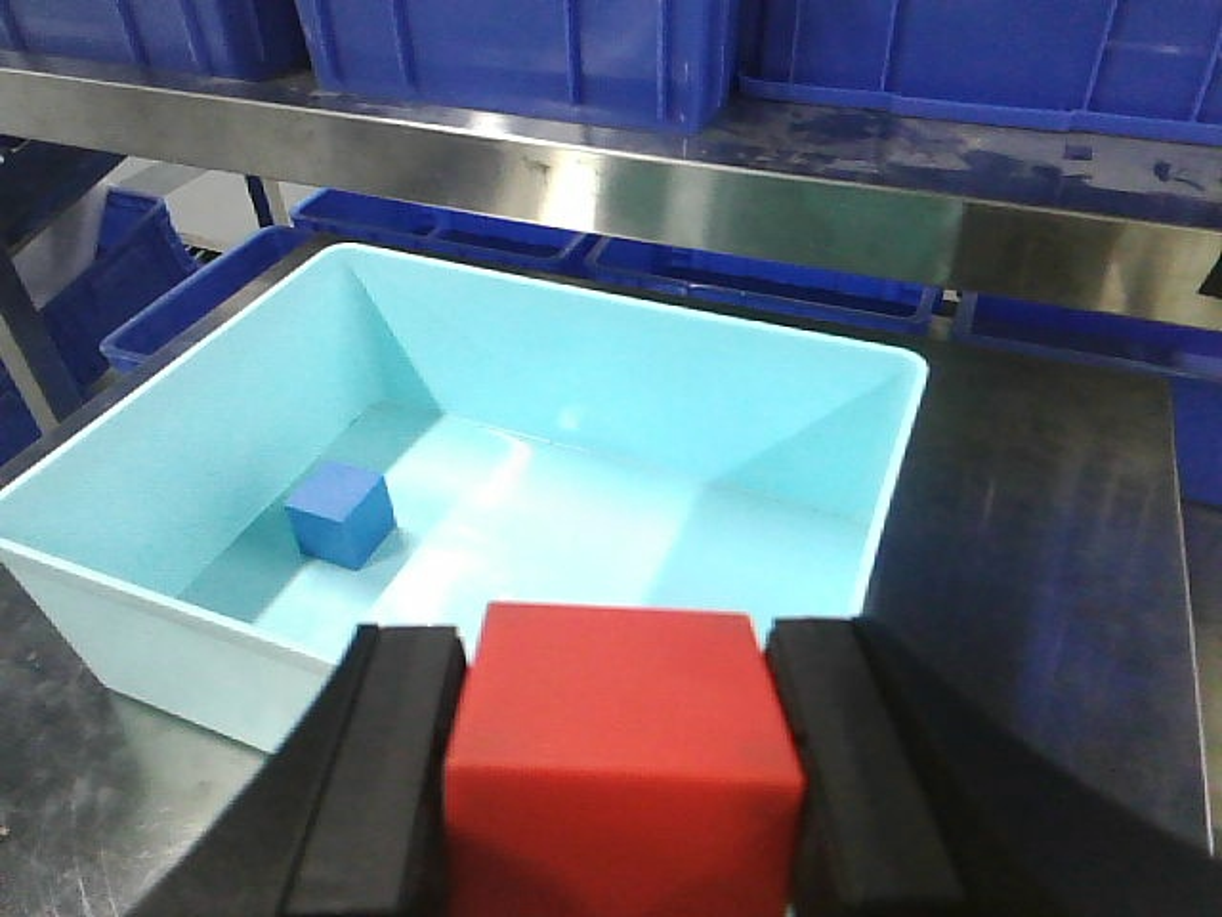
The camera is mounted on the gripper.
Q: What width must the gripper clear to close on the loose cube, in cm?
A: 5.2cm
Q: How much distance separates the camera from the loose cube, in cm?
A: 43.6cm
